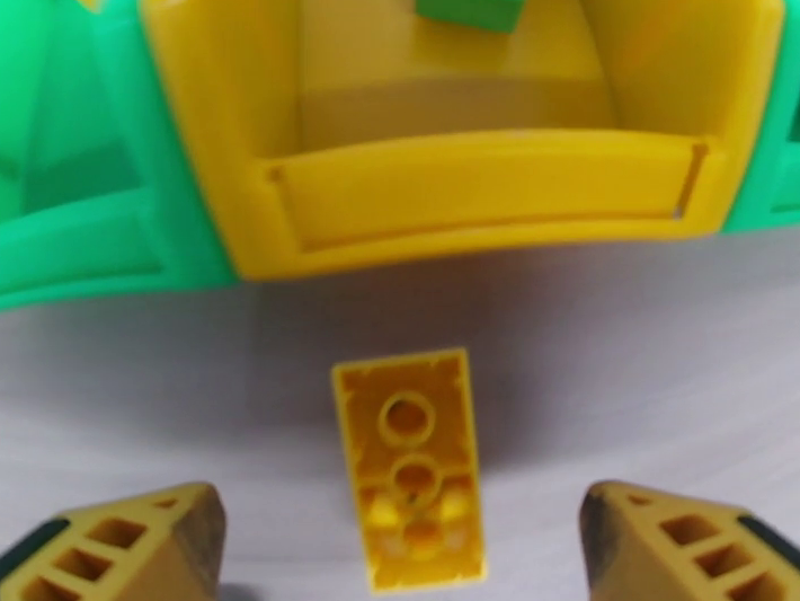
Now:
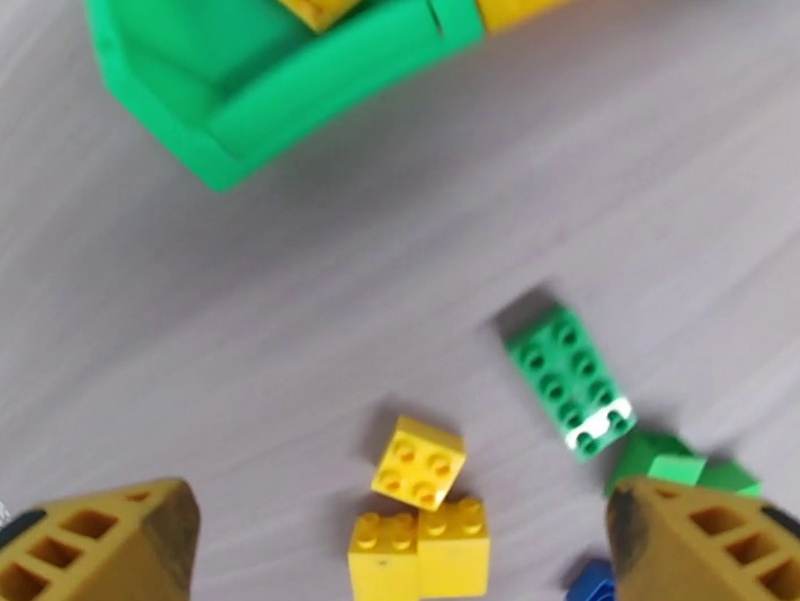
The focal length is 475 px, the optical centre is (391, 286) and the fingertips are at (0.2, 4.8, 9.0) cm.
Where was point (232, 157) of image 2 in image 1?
out of view
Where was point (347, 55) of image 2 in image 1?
[48, 250]
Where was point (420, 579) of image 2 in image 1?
out of view
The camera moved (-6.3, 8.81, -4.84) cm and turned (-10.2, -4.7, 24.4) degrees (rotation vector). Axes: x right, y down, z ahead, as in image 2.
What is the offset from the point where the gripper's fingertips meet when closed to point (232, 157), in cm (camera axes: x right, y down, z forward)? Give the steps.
Match in image 1: out of view, so can't triangulate
Depth by eye ≈ 16.3 cm
Right of the camera ≈ -5.9 cm
Down from the camera ≈ -4.8 cm
From the fingertips = (right, down, depth) − fingertips = (-5.9, -4.8, 16.3) − (0.2, 4.8, 9.0) = (-6.1, -9.6, 7.3) cm
Would closing now pinch that exact spot? no
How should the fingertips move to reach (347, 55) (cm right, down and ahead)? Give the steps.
Match in image 1: (48, 250)
Lens distortion: too large to triangulate
Depth by eye ≈ 14.8 cm
Right of the camera ≈ -1.5 cm
Down from the camera ≈ -7.9 cm
From the fingertips = (right, down, depth) − fingertips = (-1.5, -7.9, 14.8) − (0.2, 4.8, 9.0) = (-1.7, -12.7, 5.8) cm
Would closing now pinch that exact spot? no
